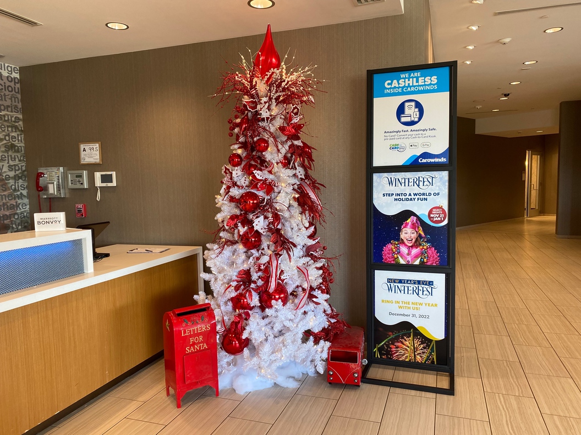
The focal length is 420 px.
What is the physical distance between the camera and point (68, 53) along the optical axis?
4.05 m

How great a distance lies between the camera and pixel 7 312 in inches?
88.2

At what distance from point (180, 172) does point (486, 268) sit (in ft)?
16.5

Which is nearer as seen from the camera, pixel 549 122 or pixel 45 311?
pixel 45 311

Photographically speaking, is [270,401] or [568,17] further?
[568,17]

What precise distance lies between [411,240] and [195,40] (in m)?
2.60

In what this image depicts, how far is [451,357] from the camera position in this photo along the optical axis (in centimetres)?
297

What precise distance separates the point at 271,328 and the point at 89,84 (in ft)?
10.3

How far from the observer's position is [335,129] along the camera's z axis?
3.52m

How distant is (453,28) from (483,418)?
4.33 metres

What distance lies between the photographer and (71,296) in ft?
8.60

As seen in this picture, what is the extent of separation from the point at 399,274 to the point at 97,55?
3.56 meters

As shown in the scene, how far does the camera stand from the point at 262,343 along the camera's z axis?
112 inches

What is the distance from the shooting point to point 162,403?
2754mm

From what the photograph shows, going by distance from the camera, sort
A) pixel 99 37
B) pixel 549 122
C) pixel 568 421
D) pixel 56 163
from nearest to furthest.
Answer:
1. pixel 568 421
2. pixel 99 37
3. pixel 56 163
4. pixel 549 122

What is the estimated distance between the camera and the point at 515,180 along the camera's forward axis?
1394cm

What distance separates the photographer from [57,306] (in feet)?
8.29

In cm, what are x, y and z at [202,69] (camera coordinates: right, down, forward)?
(-81, -137, 386)

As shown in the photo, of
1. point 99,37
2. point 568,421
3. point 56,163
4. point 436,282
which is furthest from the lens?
point 56,163

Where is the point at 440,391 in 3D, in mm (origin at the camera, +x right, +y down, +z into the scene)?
(999, 1160, 2787)

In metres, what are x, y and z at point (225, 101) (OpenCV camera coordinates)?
(-0.59, -1.07, 3.83)

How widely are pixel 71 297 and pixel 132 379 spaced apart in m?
0.89
